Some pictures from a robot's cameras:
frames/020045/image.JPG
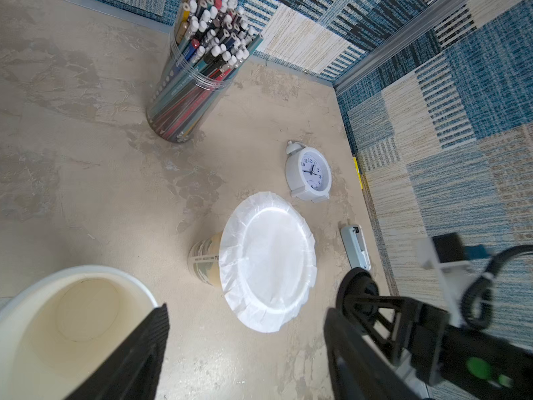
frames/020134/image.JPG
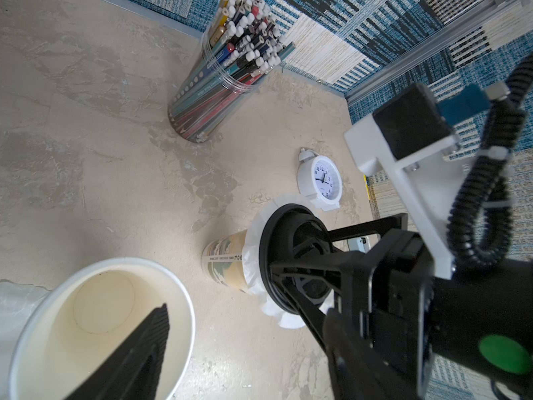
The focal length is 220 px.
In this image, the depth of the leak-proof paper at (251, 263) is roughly eight inches.
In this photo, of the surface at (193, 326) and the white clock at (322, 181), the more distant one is the white clock at (322, 181).
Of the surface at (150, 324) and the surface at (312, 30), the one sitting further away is the surface at (312, 30).
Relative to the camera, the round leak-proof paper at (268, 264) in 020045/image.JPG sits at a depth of eight inches.
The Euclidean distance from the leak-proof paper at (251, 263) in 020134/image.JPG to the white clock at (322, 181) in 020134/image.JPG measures fourteen inches.
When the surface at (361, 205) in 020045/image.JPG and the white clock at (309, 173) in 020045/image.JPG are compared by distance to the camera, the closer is the white clock at (309, 173) in 020045/image.JPG.
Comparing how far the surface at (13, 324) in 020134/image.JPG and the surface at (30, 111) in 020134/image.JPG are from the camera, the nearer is the surface at (13, 324) in 020134/image.JPG.
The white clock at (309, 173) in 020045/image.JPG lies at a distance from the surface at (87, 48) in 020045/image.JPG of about seventeen inches.
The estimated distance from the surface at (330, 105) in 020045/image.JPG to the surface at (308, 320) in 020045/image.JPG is twenty-one inches.
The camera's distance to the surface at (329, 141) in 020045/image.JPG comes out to twenty-five inches.
